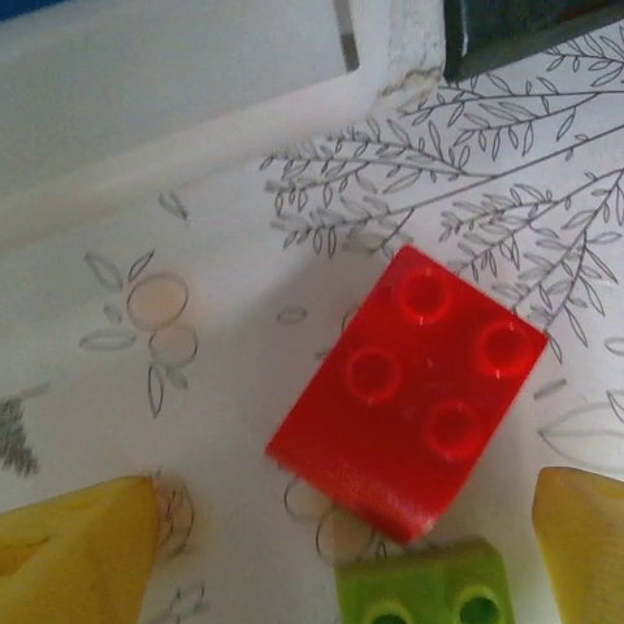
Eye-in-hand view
The gap from the gripper tips to the lime brick at (429, 588) is around 2 cm.
Relative to where the jaws point in the wrist view, the small red brick at (410, 390) is 2 cm up.
To reach the small red brick at (410, 390), the hand has to go right.
